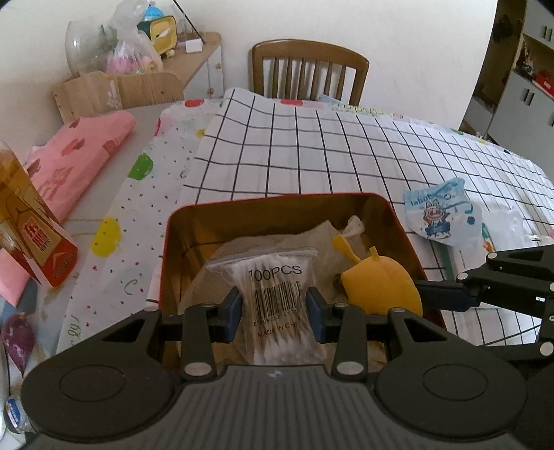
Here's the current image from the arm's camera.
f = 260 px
<question>How much further from the lens than point [353, 424] is point [235, 40]?
a) 0.78m b) 0.38m</question>
<answer>a</answer>
<question>How much further from the lens than point [279, 287] is point [385, 228]?
a) 0.06m b) 0.15m c) 0.10m</question>
<answer>a</answer>
<question>How much further from the lens than point [439, 334] is point [227, 124]?
a) 0.29m b) 0.59m</question>
<answer>a</answer>
<question>What is the depth value of point [162, 73]?
a) 0.15m b) 0.25m c) 0.69m d) 0.41m</question>
<answer>d</answer>
<question>From point [385, 228], how far is point [227, 124]?
a) 0.39m b) 0.27m</question>
<answer>b</answer>
